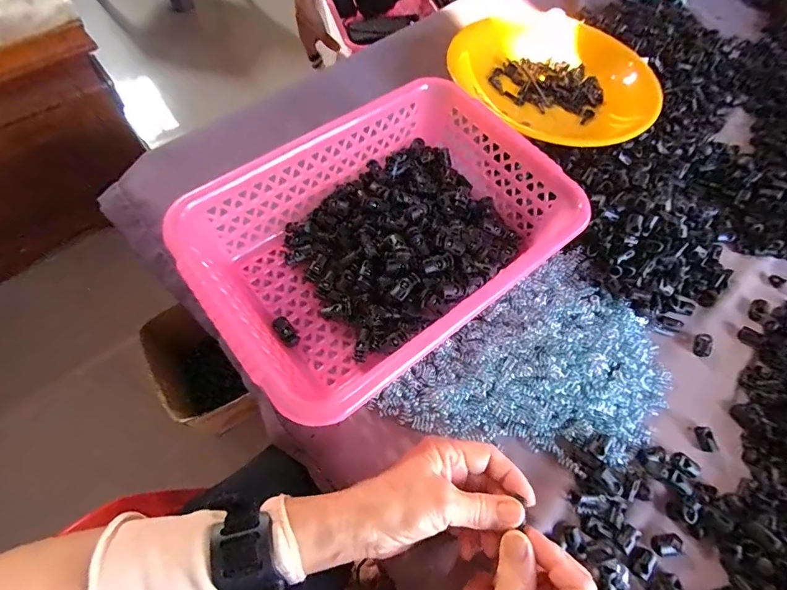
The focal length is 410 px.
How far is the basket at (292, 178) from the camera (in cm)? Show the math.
Edges: (237, 361), (524, 137)
Physical size: about 31.5 cm
Size in the image = sqrt((524 - 237)^2 + (361 - 137)^2) = 364 px
Depth = focal length * physical size / size in the image = 410 * 31.5 / 364 = 35.5 cm
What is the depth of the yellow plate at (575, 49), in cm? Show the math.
Edges: (454, 36), (651, 127)
Physical size: about 26.9 cm
Size in the image = sqrt((651 - 454)^2 + (127 - 36)^2) = 217 px
Depth = focal length * physical size / size in the image = 410 * 26.9 / 217 = 50.8 cm
